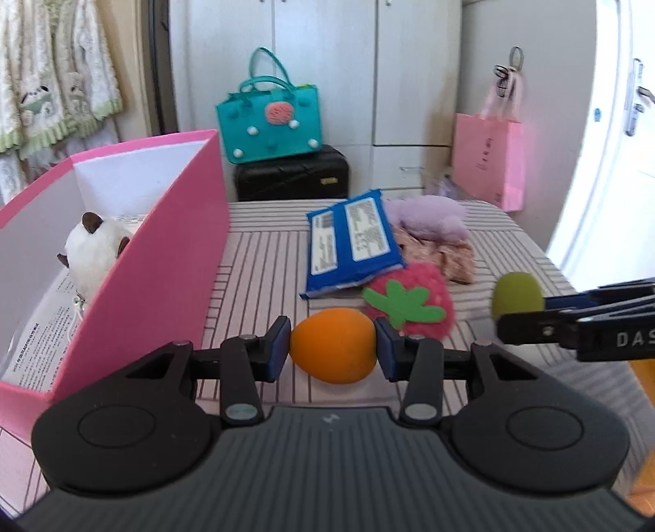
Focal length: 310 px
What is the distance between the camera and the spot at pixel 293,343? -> 5.6 inches
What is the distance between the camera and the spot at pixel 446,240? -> 10.0 inches
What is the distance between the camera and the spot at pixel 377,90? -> 38.4 inches
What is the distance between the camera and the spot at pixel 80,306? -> 7.4 inches
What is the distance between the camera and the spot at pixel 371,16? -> 31.7 inches
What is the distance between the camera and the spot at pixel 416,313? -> 7.7 inches
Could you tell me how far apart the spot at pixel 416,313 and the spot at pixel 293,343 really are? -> 3.6 inches
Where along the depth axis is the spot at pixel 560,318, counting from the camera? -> 4.7 inches
